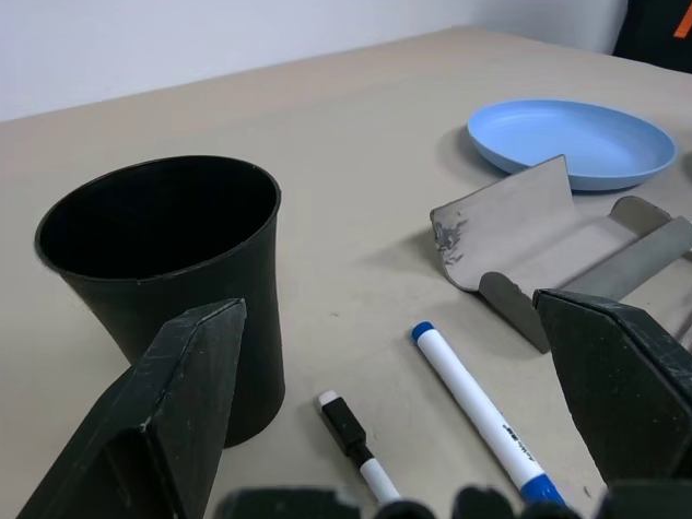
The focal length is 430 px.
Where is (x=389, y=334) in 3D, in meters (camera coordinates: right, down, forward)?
(0.026, 0.045, 0.254)

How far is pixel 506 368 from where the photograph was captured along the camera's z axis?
9.23 inches

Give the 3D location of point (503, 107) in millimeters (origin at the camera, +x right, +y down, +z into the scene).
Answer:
(177, -171, 482)

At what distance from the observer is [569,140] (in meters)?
0.445

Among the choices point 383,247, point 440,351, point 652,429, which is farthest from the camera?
point 383,247

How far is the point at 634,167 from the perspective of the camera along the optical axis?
39.2 cm

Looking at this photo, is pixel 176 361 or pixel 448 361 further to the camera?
pixel 448 361

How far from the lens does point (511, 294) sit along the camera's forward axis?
0.250 metres

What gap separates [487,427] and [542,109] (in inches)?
16.53

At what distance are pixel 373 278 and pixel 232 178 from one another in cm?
13.7

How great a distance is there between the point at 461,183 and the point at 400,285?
150 mm

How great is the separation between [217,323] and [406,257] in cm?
23.3

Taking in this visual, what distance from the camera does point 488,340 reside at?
0.250m

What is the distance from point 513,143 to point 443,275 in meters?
0.221

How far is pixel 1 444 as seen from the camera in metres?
0.209

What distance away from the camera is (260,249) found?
14.7cm

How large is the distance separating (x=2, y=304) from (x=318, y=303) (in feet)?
0.687

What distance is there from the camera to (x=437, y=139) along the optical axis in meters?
0.463

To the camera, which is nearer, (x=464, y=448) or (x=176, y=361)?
(x=176, y=361)

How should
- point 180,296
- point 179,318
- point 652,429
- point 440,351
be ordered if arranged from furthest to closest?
point 440,351 → point 180,296 → point 179,318 → point 652,429

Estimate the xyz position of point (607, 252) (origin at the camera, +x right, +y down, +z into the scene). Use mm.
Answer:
(184, -5, 301)

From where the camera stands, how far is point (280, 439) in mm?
205

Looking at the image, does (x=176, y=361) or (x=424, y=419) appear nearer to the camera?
(x=176, y=361)
